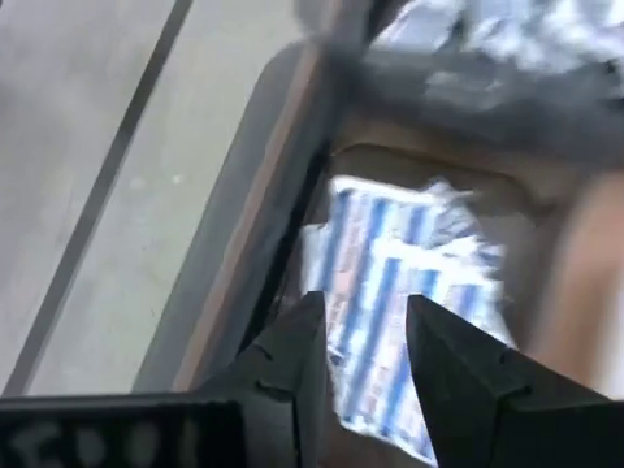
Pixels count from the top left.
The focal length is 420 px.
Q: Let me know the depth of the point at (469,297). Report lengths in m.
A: approximately 0.17 m
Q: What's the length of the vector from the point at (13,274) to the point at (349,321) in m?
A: approximately 1.73 m
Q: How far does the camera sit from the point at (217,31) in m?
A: approximately 1.50 m
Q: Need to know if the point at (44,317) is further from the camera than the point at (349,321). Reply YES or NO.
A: YES
